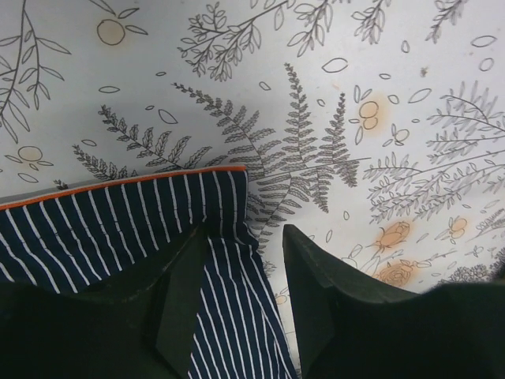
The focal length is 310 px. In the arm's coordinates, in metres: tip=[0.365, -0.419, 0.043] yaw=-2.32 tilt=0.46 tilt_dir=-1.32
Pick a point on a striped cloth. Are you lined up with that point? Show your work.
Striped cloth: pixel (65, 240)
Spot straight below the gripper: (241, 225)
Gap right in the picture ≈ -0.079 m
Gap up in the picture ≈ 0.004 m
Picture right, in the arm's axes = (cos(yaw), sin(yaw)) = (cos(-2.32), sin(-2.32)) = (-0.681, -0.732)
Picture up, in the arm's axes = (-sin(yaw), cos(yaw)) = (0.732, -0.681)
Move = gap right × picture right + gap up × picture up = -0.079 × (-0.681, -0.732) + 0.004 × (0.732, -0.681) = (0.057, 0.055) m
Goal = tip + move = (0.365, -0.419) + (0.057, 0.055) = (0.422, -0.364) m
Distance to move = √(0.057² + 0.055²) = 0.079 m
Lined up (within 0.02 m)? 0.079 ≥ 0.02, so no
